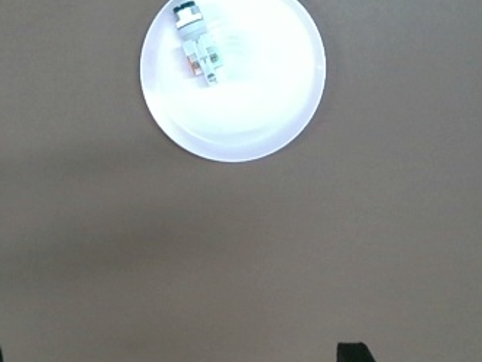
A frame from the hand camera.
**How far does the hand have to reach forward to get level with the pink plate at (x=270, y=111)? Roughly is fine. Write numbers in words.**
forty-three centimetres

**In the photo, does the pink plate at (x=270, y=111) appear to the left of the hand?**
nope

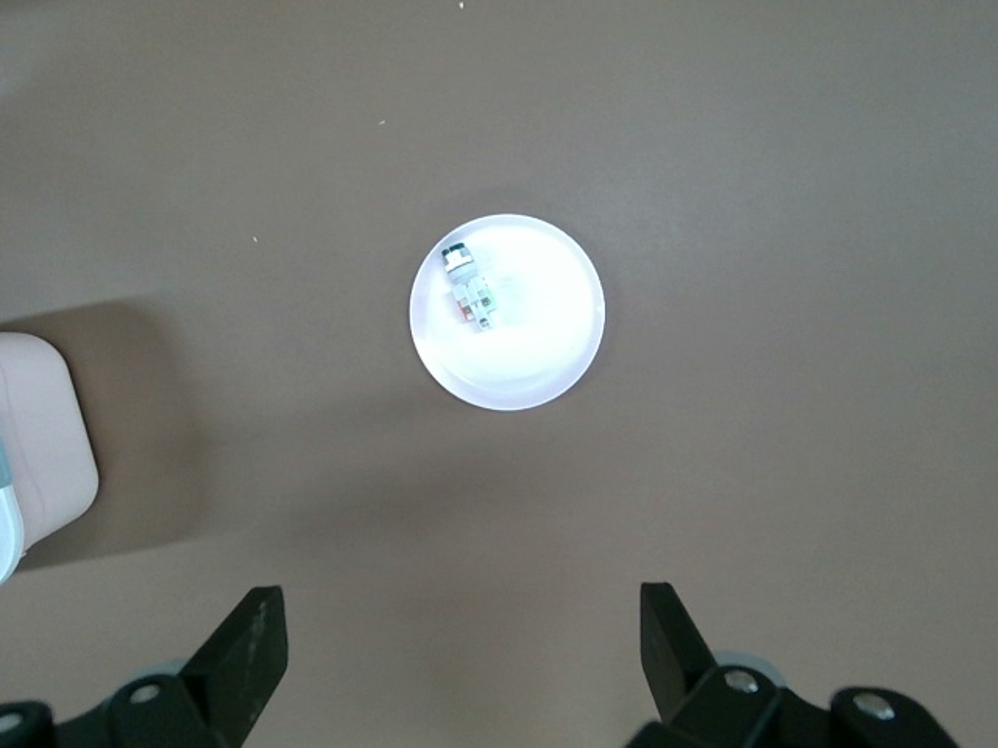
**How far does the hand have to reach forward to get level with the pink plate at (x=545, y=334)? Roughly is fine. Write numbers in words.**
forty-three centimetres

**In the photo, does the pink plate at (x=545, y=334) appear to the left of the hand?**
nope

